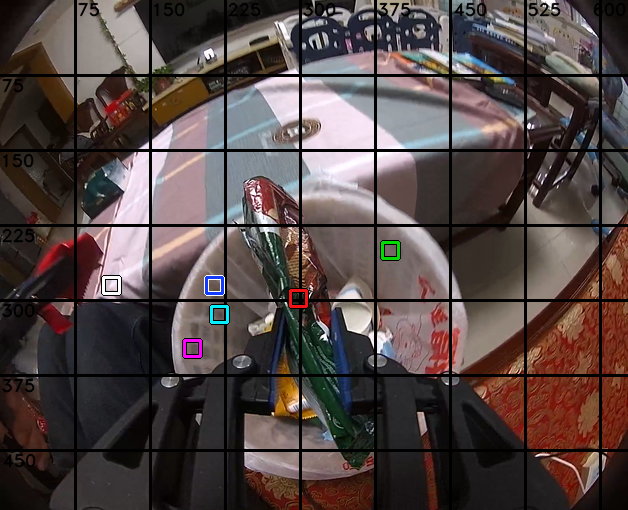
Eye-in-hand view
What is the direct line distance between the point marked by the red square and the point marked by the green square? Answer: 18.2 centimetres.
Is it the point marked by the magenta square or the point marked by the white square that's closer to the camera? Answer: The point marked by the magenta square.
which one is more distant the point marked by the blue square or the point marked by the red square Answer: The point marked by the blue square.
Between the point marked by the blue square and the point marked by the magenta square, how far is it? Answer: 8.0 centimetres.
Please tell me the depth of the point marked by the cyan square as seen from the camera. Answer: 27.0 centimetres.
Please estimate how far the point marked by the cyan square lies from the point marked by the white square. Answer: 22.1 centimetres.
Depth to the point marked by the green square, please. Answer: 25.1 centimetres.
